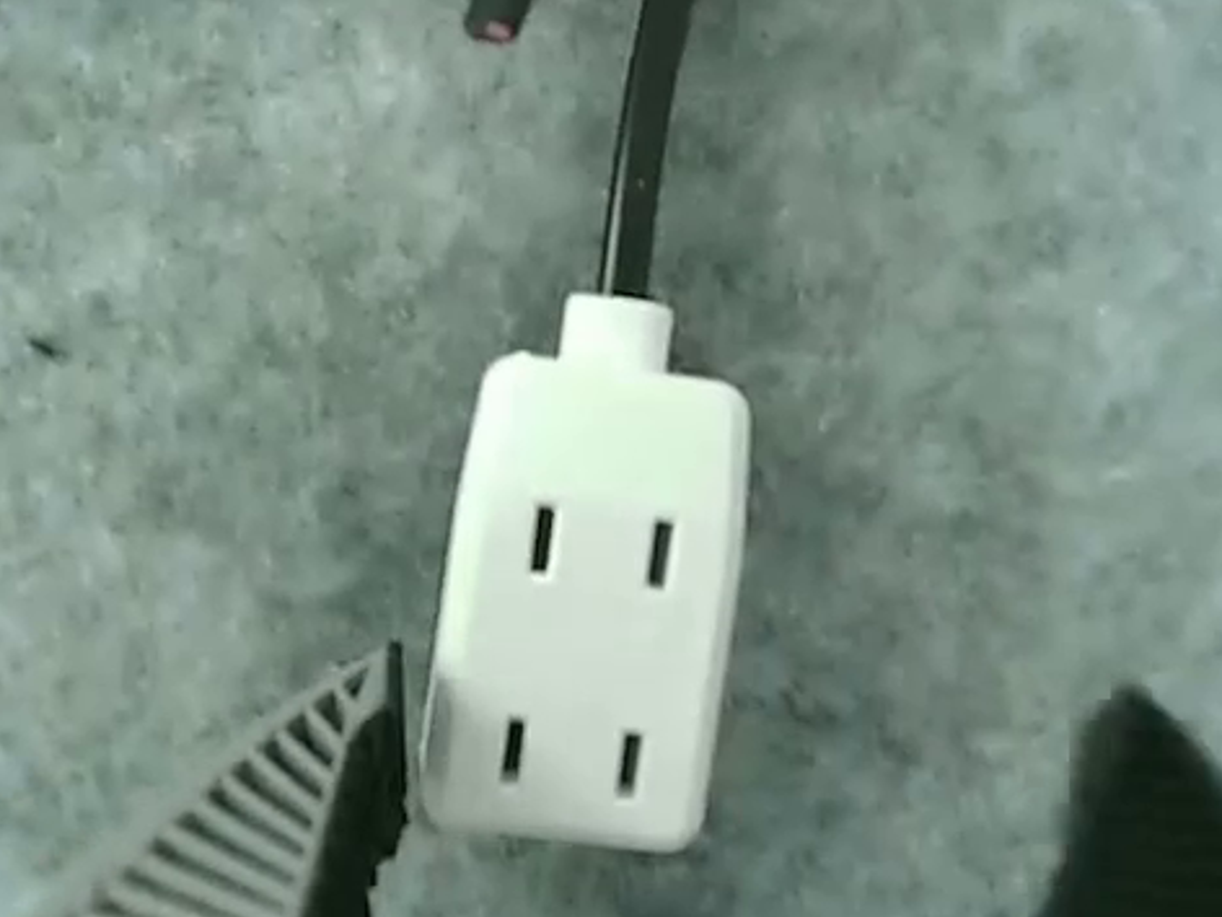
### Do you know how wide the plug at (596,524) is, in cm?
3.0 cm

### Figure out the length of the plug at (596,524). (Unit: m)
0.057 m

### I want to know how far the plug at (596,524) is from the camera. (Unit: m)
0.119 m

